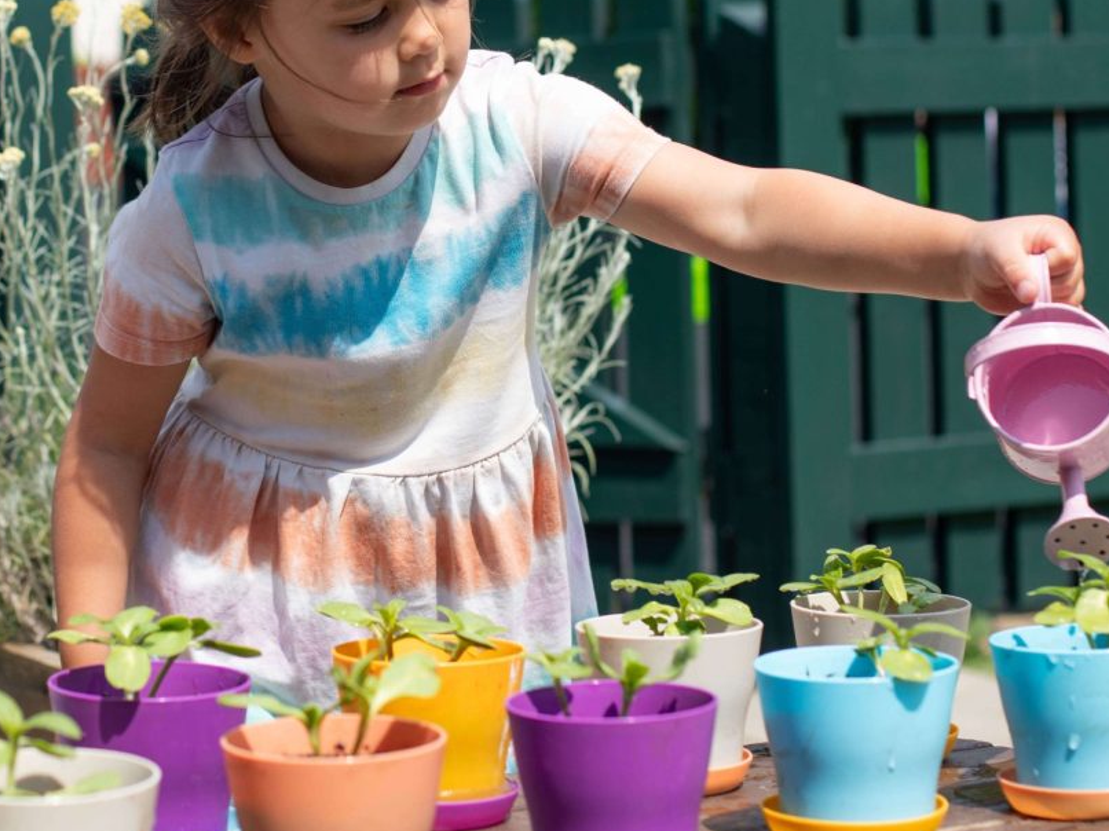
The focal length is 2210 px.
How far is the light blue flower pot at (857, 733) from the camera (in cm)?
141.4
